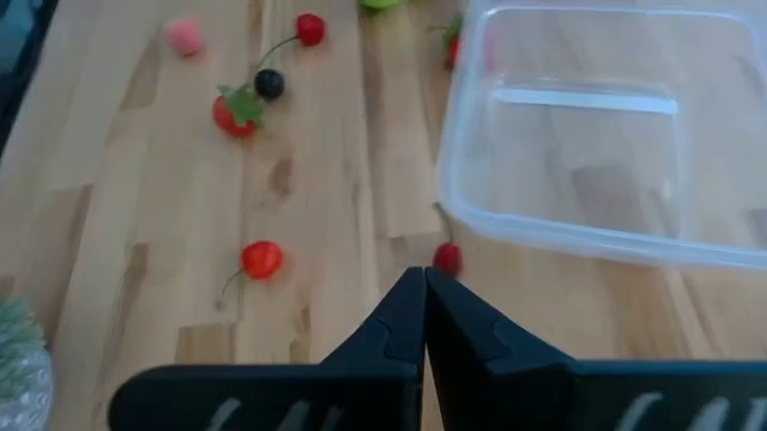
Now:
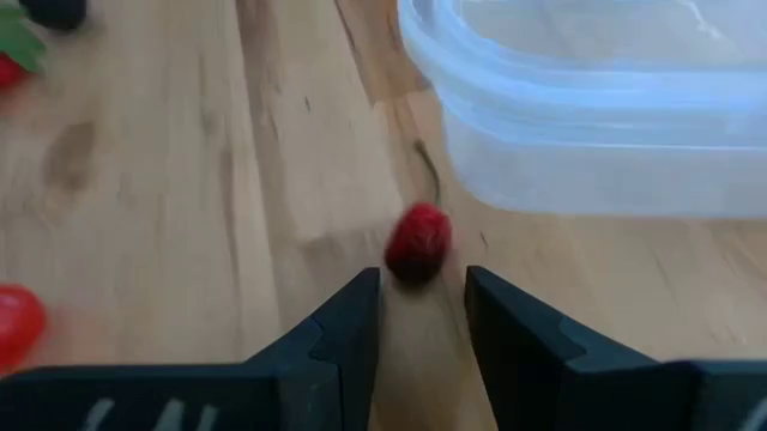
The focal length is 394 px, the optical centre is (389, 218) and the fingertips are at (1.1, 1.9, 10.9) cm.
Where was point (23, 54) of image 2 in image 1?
[255, 116]
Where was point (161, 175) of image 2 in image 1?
[324, 193]
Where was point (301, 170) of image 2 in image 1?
[393, 200]
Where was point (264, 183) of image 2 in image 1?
[374, 205]
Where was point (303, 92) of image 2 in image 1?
[397, 154]
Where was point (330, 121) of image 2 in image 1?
[410, 174]
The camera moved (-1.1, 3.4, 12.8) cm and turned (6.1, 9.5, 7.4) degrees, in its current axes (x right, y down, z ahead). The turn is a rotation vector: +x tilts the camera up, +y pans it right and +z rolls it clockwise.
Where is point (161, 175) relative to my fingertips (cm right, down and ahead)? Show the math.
Match in image 1: (324, 193)
Lens distortion: small
Without the rotation = (324, 193) rotated by (-6.1, -9.5, -7.4) degrees = (254, 248)
Disparity in x = 254 − 161 = 93 px
Pixels from centre = 254 − 389 = -135 px
Depth = (focal length × move right − pixels from centre × move ahead) ÷ disparity = (394 × (-1.1) − (-135) × 12.8) ÷ 93 = (-433.4 − (-1728)) ÷ 93 = 1294.6 ÷ 93 = 13.9 cm
Right of the camera = (x − centre x) × depth ÷ focal length = (161 − 389) × 13.9 ÷ 394 = -8.0 cm
Down from the camera = (y − centre y) × depth ÷ focal length = (175 − 218) × 13.9 ÷ 394 = -1.5 cm
From the fingertips = (right, down, depth) − fingertips = (-8.0, -1.5, 13.9) − (1.1, 1.9, 10.9) = (-9.1, -3.4, 3.0) cm
Is that point where the fingertips would close? no
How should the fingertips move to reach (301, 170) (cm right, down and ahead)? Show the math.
Match in image 1: (393, 200)
Lens distortion: small
Without the rotation = (393, 200) rotated by (-6.1, -9.5, -7.4) degrees = (328, 246)
Disparity in y = 246 − 170 = 76 px
Pixels from centre = 246 − 218 = 28 px
Depth = (focal length × move down − pixels from centre × move ahead) ÷ disparity = (394 × 3.4 − 28 × 12.8) ÷ 76 = (1339.6 − 358.4) ÷ 76 = 981.2 ÷ 76 = 12.9 cm
Right of the camera = (x − centre x) × depth ÷ focal length = (301 − 389) × 12.9 ÷ 394 = -2.9 cm
Down from the camera = (y − centre y) × depth ÷ focal length = (170 − 218) × 12.9 ÷ 394 = -1.6 cm
From the fingertips = (right, down, depth) − fingertips = (-2.9, -1.6, 12.9) − (1.1, 1.9, 10.9) = (-4.0, -3.5, 2.0) cm
Is that point where the fingertips would close? no
